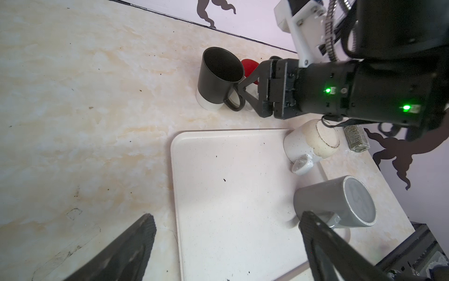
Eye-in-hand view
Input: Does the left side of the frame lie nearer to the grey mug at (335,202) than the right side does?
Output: no
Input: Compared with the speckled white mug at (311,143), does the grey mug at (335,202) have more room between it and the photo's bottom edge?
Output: no
